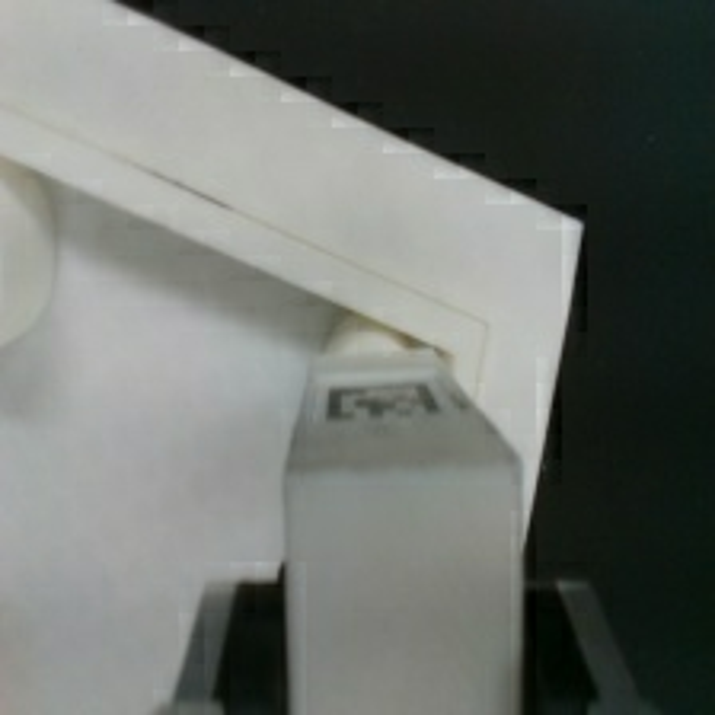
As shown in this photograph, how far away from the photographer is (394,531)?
0.07 meters

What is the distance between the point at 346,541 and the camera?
0.07m

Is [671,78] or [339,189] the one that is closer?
[339,189]

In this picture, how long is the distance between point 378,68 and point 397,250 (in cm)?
3.9

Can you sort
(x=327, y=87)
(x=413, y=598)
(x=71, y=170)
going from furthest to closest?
(x=327, y=87) → (x=71, y=170) → (x=413, y=598)

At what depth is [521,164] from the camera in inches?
6.24

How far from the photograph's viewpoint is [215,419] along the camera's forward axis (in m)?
0.16

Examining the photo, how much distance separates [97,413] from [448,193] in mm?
117

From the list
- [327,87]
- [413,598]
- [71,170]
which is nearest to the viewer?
[413,598]

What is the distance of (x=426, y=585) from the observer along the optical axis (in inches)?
2.66

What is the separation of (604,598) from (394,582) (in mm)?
141

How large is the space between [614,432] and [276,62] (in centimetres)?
13.0

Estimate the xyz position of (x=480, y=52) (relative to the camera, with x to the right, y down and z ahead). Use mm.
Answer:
(36, -51, 154)

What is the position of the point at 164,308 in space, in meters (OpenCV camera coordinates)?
(-0.062, -0.008, 0.159)

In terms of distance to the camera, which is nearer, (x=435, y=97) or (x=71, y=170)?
(x=71, y=170)

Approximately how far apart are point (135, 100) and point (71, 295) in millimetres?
53

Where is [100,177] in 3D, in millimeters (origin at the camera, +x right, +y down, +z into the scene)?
(-67, -25, 129)

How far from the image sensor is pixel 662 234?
16.3 centimetres

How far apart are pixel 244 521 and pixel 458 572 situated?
0.12 metres

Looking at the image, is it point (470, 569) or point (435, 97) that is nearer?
point (470, 569)

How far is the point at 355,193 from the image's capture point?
0.13 metres

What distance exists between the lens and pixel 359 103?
155 mm

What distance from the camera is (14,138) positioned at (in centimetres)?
12.7
